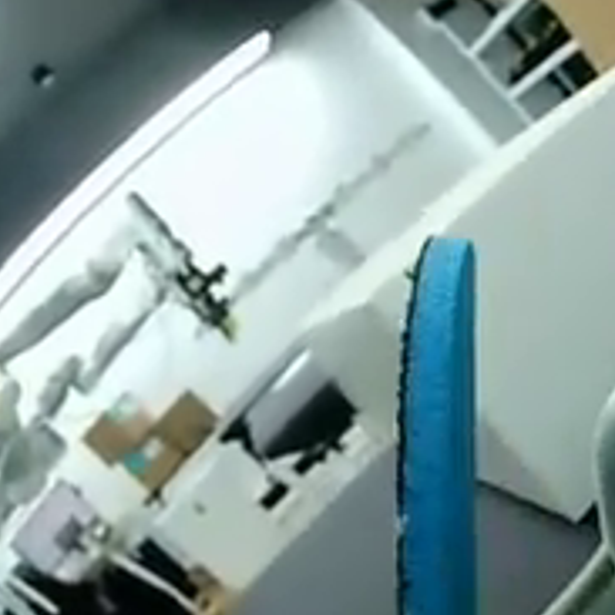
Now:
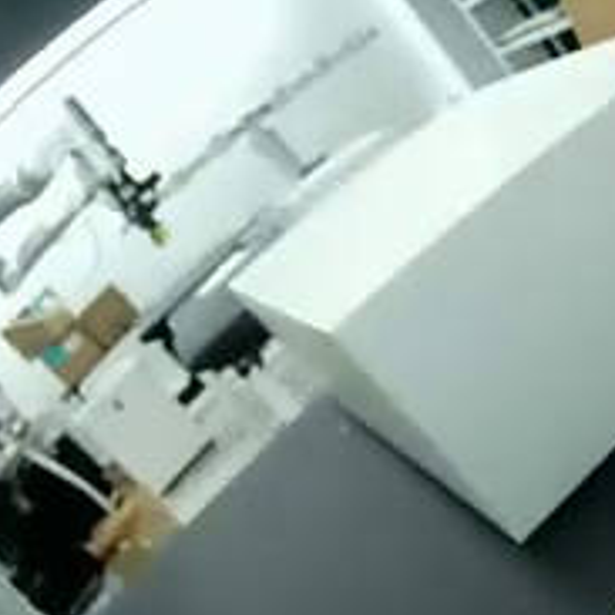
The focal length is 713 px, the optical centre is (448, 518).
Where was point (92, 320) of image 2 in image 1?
[171, 426]
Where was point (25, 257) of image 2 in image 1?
[100, 355]
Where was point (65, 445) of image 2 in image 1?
[149, 549]
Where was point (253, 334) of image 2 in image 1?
[331, 412]
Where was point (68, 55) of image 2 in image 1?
[130, 167]
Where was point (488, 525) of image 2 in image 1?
[548, 516]
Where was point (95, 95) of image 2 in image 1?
[156, 195]
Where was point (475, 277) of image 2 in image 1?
[506, 248]
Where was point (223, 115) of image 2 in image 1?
[287, 218]
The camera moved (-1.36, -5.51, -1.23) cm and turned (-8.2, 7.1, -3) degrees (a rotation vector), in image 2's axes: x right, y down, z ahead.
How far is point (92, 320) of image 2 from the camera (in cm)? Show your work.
Same point in image 1: (171, 426)
Lens distortion: too large to triangulate
Estimated depth ≈ 367.3 cm
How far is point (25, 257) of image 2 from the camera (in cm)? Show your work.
Same point in image 1: (100, 355)
Lens distortion: too large to triangulate
Estimated depth ≈ 191.7 cm
